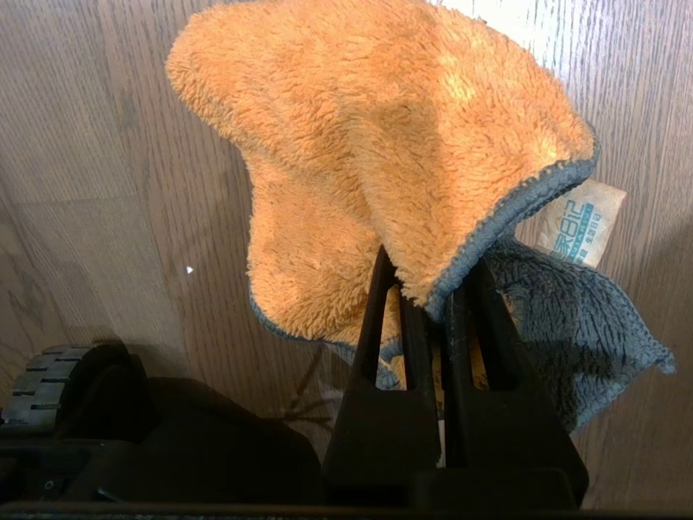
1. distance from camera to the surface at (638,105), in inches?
roughly 15 in
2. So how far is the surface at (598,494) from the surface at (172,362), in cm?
roughly 56 cm
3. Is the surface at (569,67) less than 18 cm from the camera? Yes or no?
no
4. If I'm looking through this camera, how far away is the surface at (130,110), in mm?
roughly 442 mm
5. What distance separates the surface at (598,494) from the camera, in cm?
roughly 57 cm
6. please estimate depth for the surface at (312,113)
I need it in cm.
roughly 12 cm
